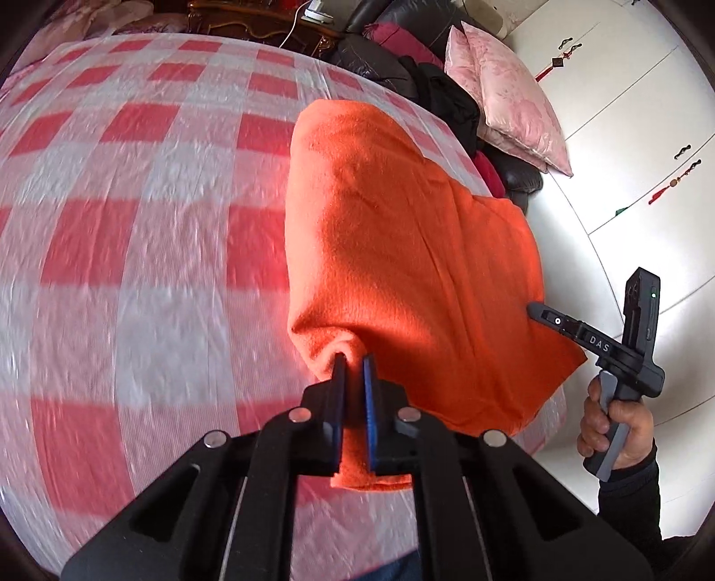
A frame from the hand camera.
Input: Which sits in front relative to the camera, the red-and-white checked sheet seen at (134, 232) or pixel (493, 303)?
Output: red-and-white checked sheet seen at (134, 232)
Input: distance camera pixel (380, 177)
Use millimeters.
Output: 168
Input: distance camera pixel (416, 66)
Use millimeters.
Output: 635
Input: How far is pixel (380, 177) located from the red-and-white checked sheet seen at (134, 232)? Use millimeters.
Output: 152
